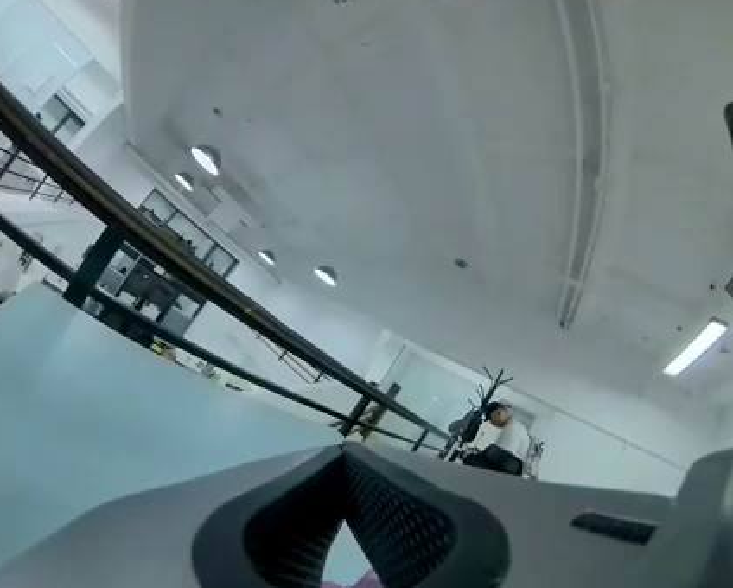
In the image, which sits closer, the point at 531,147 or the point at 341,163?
the point at 531,147

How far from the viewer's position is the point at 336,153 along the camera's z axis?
11.537 ft

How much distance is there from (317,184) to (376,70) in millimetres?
2243

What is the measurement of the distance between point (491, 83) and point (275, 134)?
3084 mm

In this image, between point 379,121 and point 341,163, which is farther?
point 341,163

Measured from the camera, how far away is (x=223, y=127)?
12.326ft

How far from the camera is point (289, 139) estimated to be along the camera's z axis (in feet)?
11.832

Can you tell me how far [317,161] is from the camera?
12.546ft

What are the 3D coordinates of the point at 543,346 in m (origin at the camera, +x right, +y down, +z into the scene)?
(2.934, 0.830, 3.852)

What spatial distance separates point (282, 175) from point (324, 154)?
3.832ft

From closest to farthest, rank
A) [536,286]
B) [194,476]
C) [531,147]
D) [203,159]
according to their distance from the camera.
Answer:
[194,476] < [531,147] < [203,159] < [536,286]

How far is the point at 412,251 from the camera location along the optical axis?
450.6 cm

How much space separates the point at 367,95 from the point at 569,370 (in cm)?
477.7

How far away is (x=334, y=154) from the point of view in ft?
11.680

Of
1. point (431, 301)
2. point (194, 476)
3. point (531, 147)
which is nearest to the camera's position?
point (194, 476)

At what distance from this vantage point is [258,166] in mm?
4435

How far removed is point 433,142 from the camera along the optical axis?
2.731m

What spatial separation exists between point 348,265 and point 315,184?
2118mm

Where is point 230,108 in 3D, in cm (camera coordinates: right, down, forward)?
(-205.8, -295.6, 333.4)

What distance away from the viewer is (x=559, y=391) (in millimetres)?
3479

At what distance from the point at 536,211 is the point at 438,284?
2.488 meters

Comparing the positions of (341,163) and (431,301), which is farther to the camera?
(431,301)

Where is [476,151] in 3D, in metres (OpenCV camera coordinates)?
(1.183, -1.533, 2.549)
